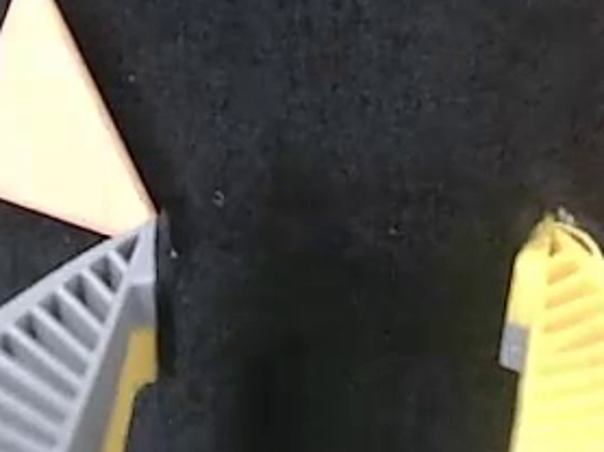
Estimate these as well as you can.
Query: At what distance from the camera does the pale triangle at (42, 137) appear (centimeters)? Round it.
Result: I'd say 14 centimeters.
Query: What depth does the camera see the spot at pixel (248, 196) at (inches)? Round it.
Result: Maybe 6 inches.
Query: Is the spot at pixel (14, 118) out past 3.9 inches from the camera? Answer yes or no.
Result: Yes.
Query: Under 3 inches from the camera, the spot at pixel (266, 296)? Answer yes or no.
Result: No.
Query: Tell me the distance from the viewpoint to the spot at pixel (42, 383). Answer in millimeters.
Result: Roughly 99 millimeters.
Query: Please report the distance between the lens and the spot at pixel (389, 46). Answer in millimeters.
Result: I'd say 150 millimeters.
